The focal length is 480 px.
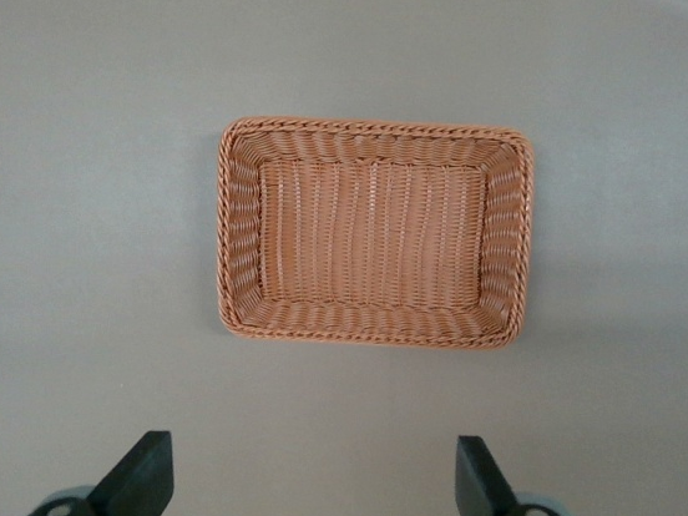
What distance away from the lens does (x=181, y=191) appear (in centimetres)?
59.5

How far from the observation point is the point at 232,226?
544 mm

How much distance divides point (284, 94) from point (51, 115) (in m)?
0.29

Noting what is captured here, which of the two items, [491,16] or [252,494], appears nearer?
[491,16]

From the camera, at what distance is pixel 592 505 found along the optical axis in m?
0.61

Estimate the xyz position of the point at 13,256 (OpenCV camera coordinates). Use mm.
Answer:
(-415, -2, 603)

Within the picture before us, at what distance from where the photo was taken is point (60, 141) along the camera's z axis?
0.59 metres

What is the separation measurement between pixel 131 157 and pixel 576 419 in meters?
0.65

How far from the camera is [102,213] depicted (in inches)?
23.56

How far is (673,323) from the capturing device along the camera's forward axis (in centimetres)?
59.7

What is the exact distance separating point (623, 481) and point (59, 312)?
29.85 inches

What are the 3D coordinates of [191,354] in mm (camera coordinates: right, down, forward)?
(-194, 123, 608)

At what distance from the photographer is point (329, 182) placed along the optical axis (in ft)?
1.93

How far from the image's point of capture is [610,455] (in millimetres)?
607

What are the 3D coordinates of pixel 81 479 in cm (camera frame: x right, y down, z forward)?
(-34.6, 29.2, 62.1)

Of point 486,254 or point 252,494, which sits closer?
point 486,254

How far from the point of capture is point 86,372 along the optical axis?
0.61 meters

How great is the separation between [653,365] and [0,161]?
0.85 metres

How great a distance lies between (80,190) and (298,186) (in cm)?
27.0

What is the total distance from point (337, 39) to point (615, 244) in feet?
1.38
